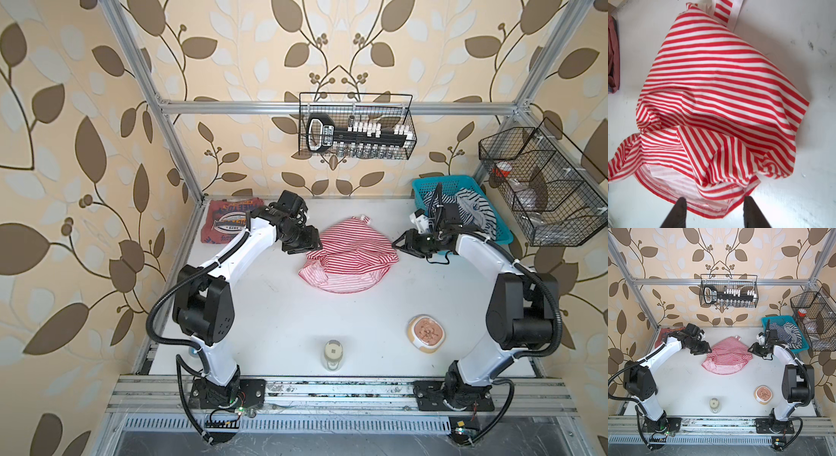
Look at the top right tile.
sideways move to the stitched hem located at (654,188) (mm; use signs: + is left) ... 122
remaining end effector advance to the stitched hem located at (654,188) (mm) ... 155
